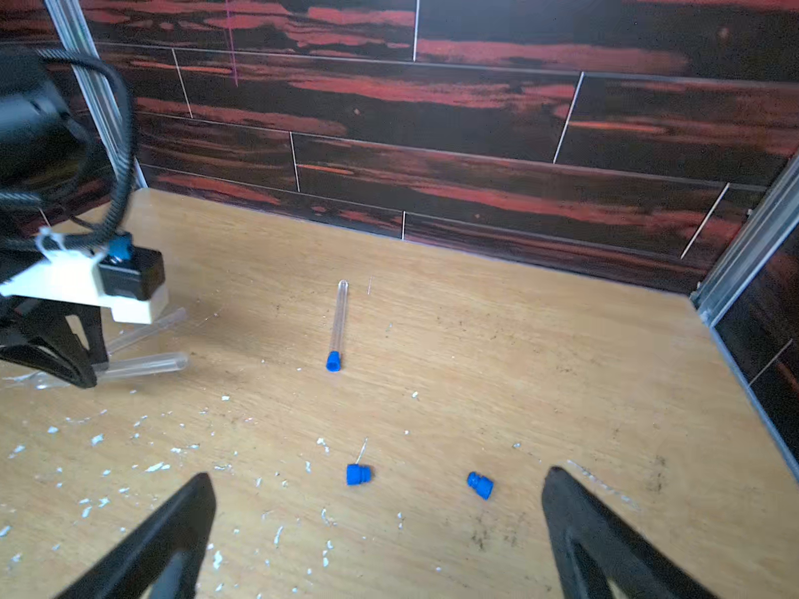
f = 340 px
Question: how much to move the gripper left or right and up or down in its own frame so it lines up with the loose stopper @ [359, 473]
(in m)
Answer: 0.012 m to the left, 0.171 m down

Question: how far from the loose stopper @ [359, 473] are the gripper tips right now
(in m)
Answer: 0.217 m

